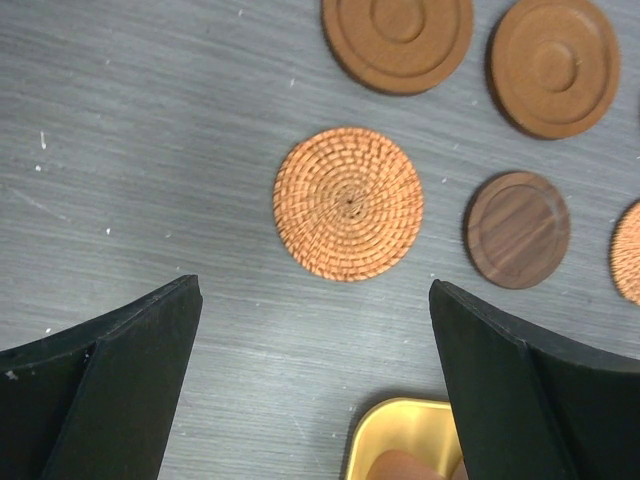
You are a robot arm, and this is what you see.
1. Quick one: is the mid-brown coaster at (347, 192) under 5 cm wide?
No
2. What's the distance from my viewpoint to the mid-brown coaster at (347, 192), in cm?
27.1 cm
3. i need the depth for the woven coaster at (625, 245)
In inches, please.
12.4 in
